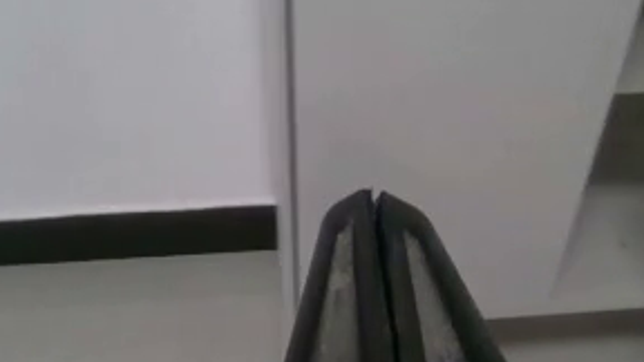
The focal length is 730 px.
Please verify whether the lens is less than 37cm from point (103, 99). Nope.
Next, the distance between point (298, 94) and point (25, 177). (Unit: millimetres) About 503mm.
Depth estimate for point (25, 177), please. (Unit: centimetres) About 91.8cm.
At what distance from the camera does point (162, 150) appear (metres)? About 0.920m.
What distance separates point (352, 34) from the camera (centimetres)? About 54.8cm.
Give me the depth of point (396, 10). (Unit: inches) About 21.3in.
